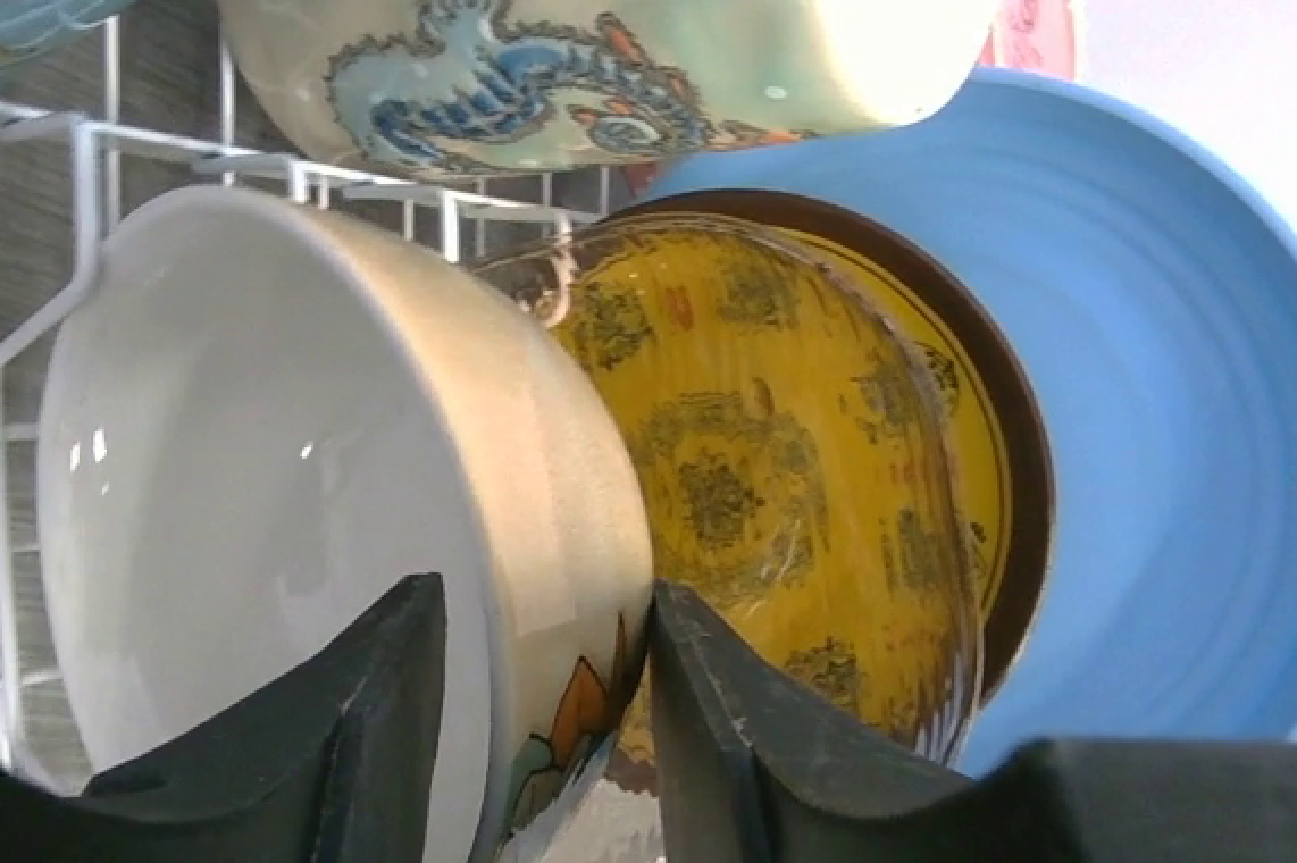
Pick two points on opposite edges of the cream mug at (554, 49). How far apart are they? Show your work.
Actual size: about 14.7 cm
Opposite edges: (235, 49), (977, 49)
Size in the image = 977 - 235 = 742 px
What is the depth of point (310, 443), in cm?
16.3
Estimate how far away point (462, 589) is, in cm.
15.0
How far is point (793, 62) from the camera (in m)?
0.145
